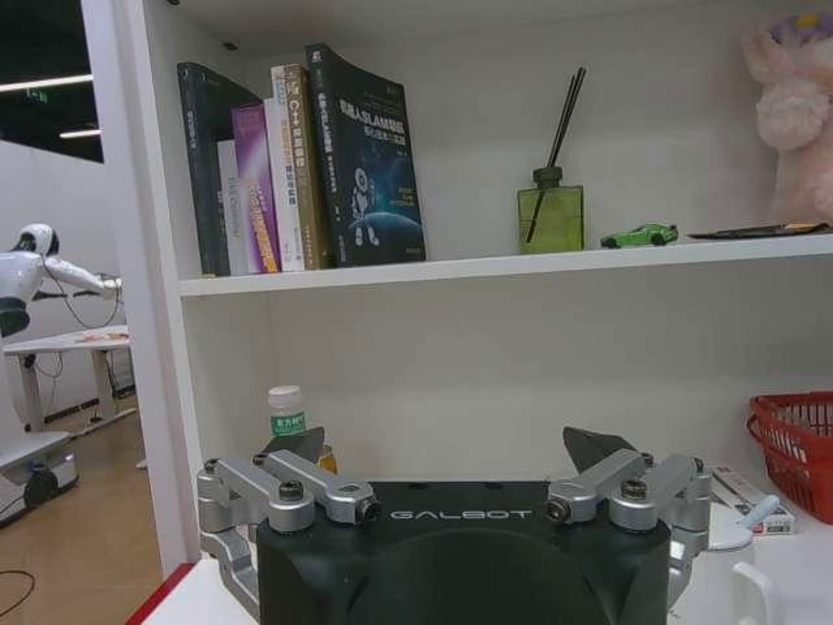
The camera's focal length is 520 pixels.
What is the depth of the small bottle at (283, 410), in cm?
62.1
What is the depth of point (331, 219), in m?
0.600
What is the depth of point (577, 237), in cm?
71.0
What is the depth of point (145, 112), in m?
0.482
